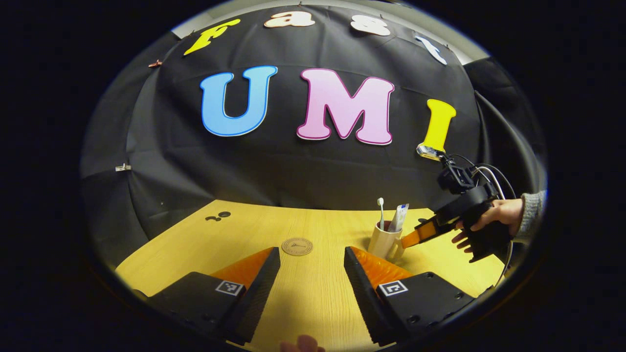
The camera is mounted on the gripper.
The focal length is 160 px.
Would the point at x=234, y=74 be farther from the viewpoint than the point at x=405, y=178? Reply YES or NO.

NO.

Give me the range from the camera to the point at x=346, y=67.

About 0.431 m.

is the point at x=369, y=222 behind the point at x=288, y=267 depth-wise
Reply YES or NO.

YES.

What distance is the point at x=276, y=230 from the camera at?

About 0.491 m.

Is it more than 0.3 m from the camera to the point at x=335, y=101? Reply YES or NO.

YES.

